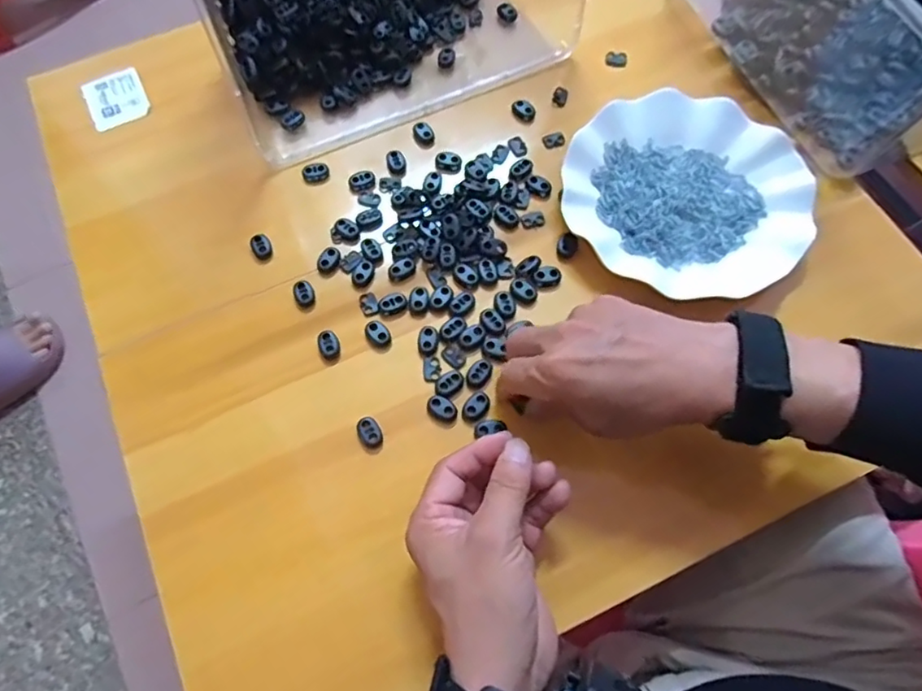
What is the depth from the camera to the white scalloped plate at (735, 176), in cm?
44.5
